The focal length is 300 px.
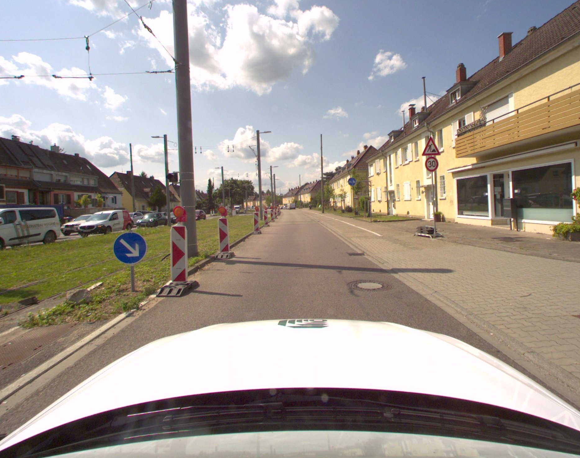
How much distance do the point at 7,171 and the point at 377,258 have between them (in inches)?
1683

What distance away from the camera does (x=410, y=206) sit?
23528mm

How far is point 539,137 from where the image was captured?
1015 centimetres

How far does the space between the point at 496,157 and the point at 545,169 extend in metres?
2.28

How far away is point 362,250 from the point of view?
32.2 feet

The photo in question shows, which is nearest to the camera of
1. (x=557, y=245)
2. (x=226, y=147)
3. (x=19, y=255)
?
(x=557, y=245)

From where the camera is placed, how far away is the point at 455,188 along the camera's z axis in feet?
54.8

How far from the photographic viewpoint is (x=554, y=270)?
574cm

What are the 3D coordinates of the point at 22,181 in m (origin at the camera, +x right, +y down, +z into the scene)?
(-30.94, -5.53, 35.56)

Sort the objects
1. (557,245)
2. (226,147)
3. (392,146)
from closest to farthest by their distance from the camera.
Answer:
(557,245), (392,146), (226,147)

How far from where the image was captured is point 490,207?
13.9 m

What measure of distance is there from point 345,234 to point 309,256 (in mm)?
5719

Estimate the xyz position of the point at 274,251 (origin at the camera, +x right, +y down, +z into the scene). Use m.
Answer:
(-0.48, 0.73, 10.23)

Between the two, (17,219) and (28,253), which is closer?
(28,253)

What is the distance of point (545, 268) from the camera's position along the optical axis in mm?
6009

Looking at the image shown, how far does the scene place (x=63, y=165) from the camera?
148ft

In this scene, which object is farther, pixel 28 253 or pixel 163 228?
pixel 163 228

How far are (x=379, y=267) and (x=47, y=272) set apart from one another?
354 inches

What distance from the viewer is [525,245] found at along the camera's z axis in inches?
351

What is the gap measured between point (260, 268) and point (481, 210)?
12.8 m

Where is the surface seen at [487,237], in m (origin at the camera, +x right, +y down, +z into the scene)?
(7.30, 0.29, 10.87)

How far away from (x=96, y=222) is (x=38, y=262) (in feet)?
37.2

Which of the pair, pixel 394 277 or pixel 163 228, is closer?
pixel 394 277
